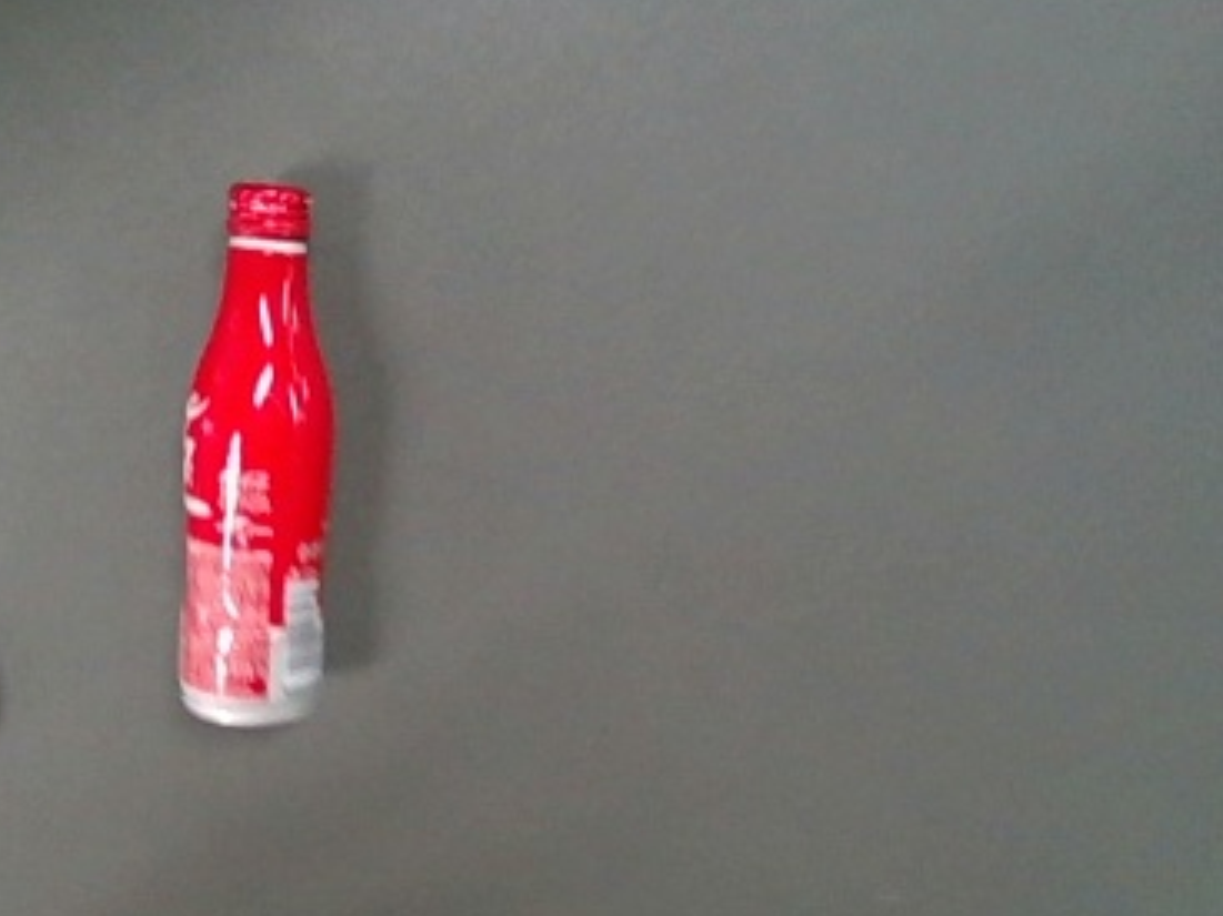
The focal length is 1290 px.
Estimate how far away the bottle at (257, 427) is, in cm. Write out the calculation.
Real size ≈ 18.1 cm
Endpoints: (253, 725), (262, 185)
Apparent size = √((262 - 253)² + (725 - 185)²) = 540 px
Depth = focal length × real size / apparent size = 1290 × 18.1 / 540 = 43.2 cm
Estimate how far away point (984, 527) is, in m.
0.500
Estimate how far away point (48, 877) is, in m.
0.522
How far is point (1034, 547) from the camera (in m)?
0.503
